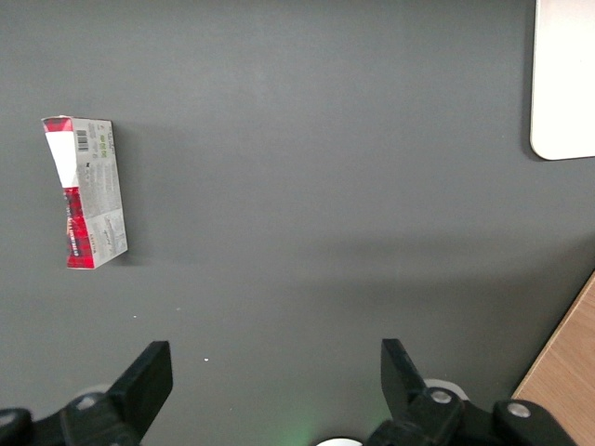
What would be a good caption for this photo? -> A robot gripper faces a gray surface with a red and white box on it.
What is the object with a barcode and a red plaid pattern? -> It is a small product box, printed in red and white.
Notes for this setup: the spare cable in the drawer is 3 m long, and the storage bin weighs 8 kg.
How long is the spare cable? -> The spare cable is 3 m long.
Whats the length of the red cookie box at (88, 190)
In cm, please. Round it. Digits only. -> 21
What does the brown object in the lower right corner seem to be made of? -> Wood or wood-look board
